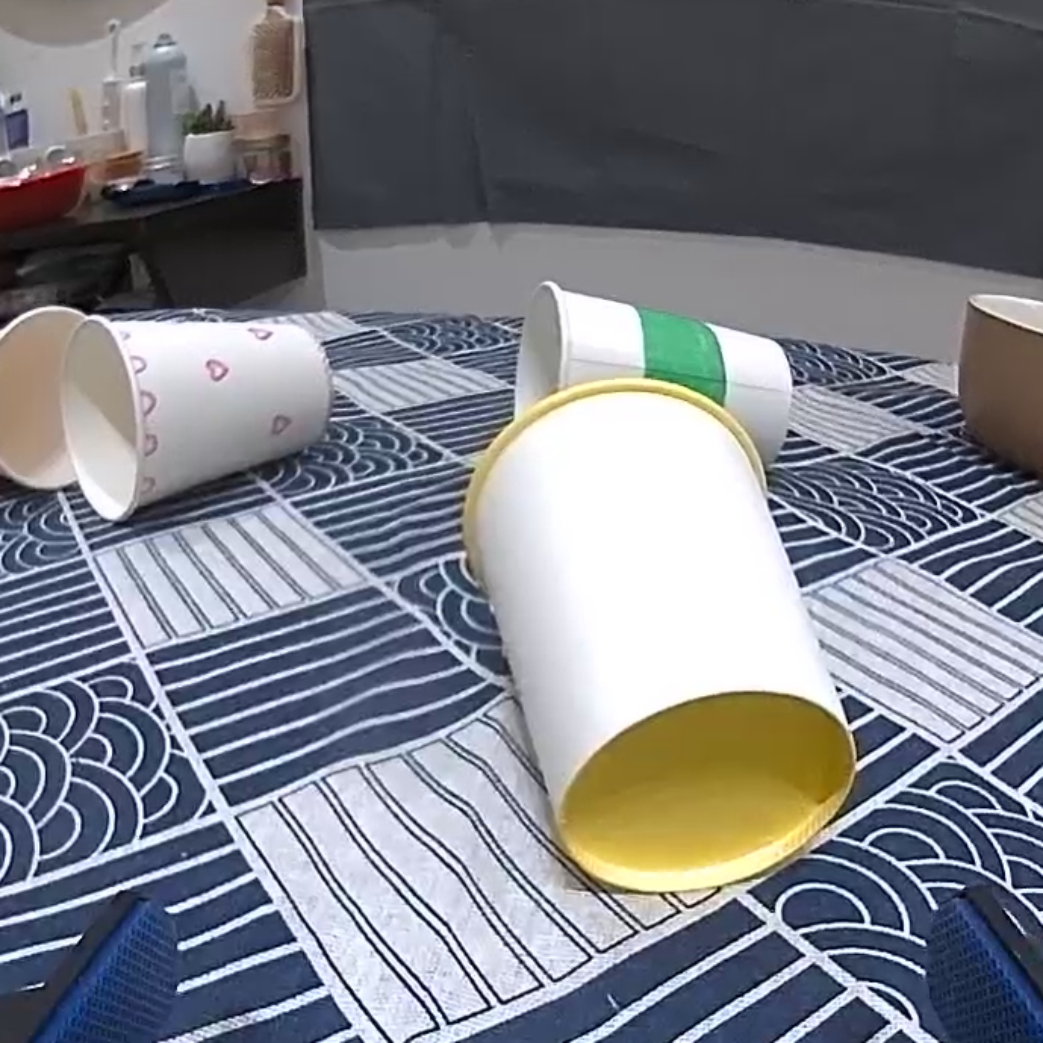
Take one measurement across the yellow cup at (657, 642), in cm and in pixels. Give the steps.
True size ≈ 11.1 cm
Edges: (578, 386), (733, 885)
Apparent size = √((733 − 578)² + (885 − 386)²) = 523 px
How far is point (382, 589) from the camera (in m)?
0.273
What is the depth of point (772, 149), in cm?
92.9
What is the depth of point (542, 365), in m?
0.351
